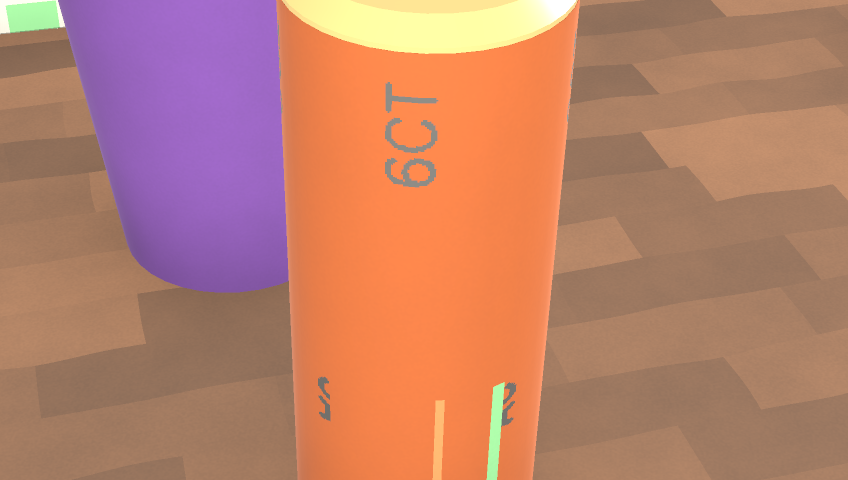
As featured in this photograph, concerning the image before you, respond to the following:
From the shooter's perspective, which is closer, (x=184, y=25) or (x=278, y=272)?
(x=184, y=25)

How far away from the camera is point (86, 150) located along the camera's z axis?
1.416ft

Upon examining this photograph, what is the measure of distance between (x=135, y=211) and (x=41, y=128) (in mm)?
89

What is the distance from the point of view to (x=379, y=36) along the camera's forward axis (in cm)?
22.4

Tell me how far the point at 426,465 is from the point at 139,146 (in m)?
0.121

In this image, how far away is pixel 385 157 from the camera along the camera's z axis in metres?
0.236

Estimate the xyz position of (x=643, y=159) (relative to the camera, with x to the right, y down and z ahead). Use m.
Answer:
(0.068, -0.025, 0.435)

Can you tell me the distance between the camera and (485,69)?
22.7cm

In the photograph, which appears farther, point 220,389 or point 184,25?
point 220,389

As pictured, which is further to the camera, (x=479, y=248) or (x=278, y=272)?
(x=278, y=272)

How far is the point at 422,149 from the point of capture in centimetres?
23.4

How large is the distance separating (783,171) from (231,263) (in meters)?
0.175

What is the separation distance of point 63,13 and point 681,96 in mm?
213

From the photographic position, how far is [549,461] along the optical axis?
0.330 meters

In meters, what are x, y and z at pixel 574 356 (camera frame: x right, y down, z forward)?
(0.039, 0.030, 0.360)

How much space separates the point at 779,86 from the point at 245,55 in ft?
0.716

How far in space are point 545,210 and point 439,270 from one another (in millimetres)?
23

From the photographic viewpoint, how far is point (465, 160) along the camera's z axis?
0.236 meters

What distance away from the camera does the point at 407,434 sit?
274mm

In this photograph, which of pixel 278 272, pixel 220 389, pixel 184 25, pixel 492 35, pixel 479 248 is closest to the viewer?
pixel 492 35

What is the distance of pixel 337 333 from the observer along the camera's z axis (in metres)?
0.265

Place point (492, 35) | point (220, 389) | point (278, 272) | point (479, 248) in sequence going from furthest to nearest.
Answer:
point (278, 272), point (220, 389), point (479, 248), point (492, 35)

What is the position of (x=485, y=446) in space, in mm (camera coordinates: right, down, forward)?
(12, 41, 281)
